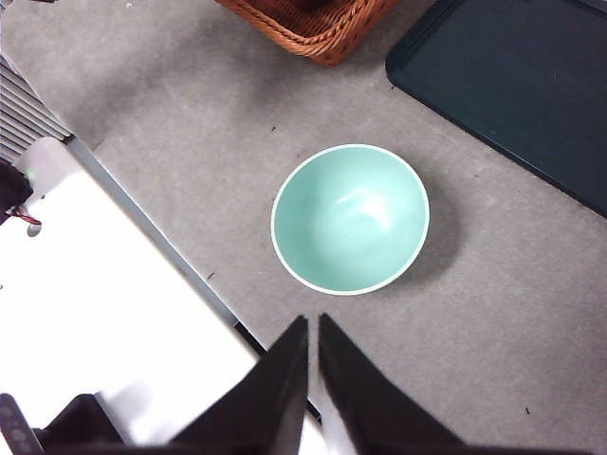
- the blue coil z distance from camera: Blue coil not visible.
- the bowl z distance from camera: 377 mm.
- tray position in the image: (x=522, y=77)
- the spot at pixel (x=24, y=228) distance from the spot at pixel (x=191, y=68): 258 mm.
